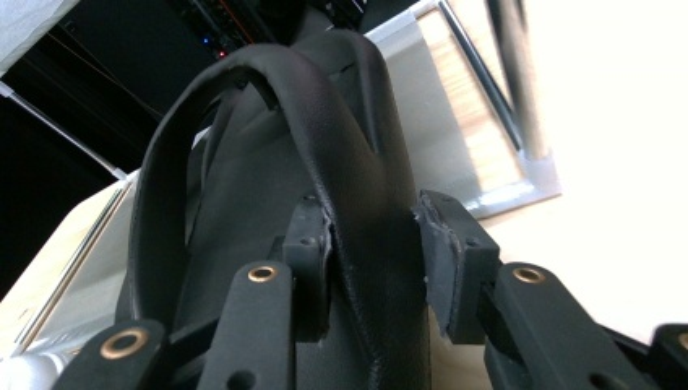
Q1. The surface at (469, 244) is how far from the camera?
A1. 0.073 meters

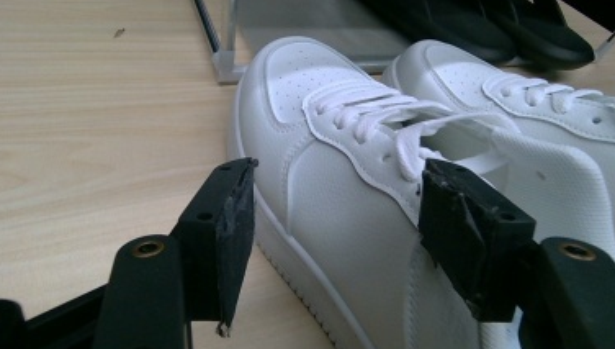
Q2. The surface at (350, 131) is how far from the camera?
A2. 0.152 meters

